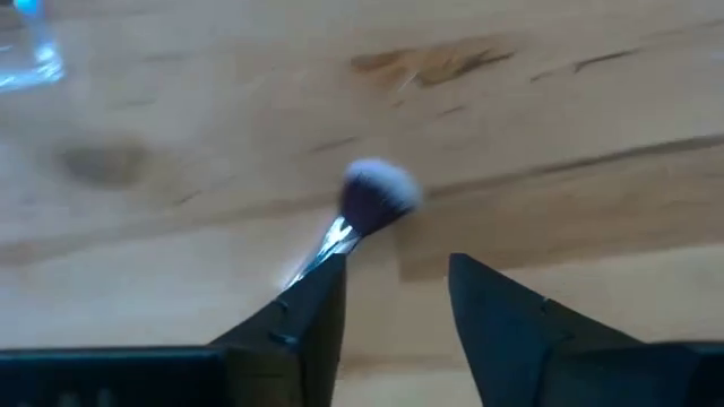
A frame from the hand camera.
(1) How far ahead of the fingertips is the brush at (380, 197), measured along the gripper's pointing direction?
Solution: 23 mm.
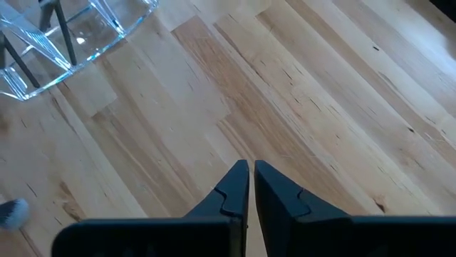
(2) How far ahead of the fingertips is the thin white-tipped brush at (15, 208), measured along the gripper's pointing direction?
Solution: 70 mm.
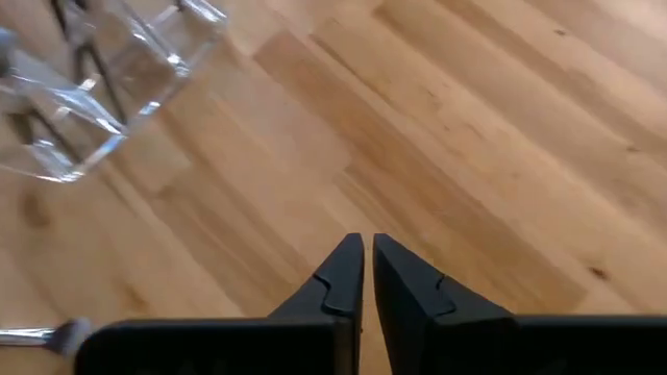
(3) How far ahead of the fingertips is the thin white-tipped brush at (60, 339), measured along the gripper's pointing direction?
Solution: 73 mm.
